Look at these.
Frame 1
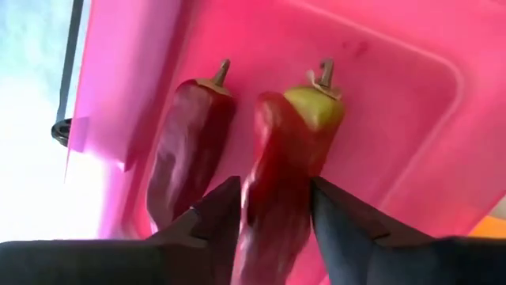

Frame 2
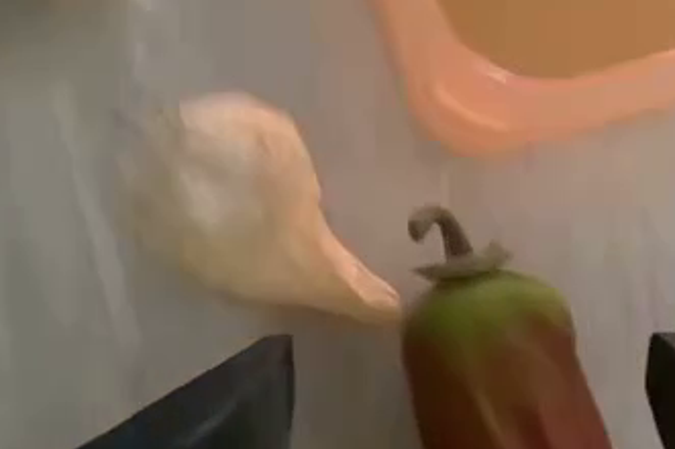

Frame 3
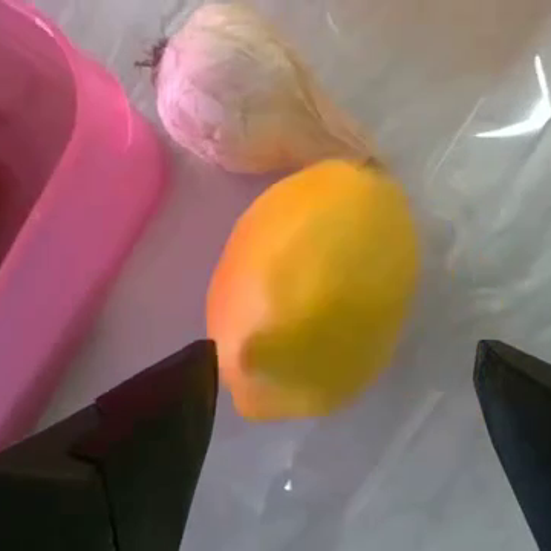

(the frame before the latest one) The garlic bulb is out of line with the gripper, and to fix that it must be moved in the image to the right.
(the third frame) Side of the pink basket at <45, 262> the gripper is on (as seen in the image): right
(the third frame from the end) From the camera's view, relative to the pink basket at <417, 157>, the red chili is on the left.
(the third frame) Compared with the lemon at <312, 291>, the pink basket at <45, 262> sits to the left in the photo.
